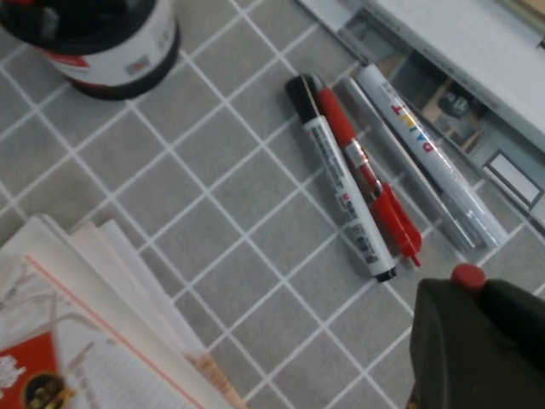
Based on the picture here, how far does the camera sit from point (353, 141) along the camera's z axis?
32.9 cm

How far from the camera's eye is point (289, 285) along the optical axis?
1.085 feet

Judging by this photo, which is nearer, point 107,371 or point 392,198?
point 107,371

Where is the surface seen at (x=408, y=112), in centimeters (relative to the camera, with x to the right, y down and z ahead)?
(9.0, -6.2, 32.8)

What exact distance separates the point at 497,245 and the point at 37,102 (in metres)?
0.309

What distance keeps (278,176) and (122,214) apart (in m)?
0.104

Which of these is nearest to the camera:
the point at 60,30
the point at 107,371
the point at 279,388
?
the point at 60,30

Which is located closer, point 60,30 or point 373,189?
point 60,30

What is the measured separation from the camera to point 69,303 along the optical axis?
29.0 centimetres

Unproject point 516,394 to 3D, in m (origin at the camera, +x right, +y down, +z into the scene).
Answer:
(0.033, 0.024, 0.069)

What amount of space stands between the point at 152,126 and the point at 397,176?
16.4 centimetres

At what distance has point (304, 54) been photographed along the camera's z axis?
345mm

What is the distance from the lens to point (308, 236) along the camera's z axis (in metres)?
0.333

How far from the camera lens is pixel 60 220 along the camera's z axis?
1.081ft

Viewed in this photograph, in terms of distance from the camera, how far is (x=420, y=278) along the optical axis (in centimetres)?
33.4

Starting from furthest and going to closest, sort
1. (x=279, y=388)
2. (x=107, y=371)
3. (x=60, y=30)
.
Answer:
(x=279, y=388)
(x=107, y=371)
(x=60, y=30)

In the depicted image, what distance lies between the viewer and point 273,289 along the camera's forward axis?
1.084ft

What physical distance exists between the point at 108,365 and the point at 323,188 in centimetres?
16.7

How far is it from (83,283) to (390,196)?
7.65 inches

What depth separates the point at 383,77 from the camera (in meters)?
0.332

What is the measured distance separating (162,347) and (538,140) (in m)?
0.265

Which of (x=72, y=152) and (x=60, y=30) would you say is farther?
(x=72, y=152)

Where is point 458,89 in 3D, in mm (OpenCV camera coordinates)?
(126, -80, 342)
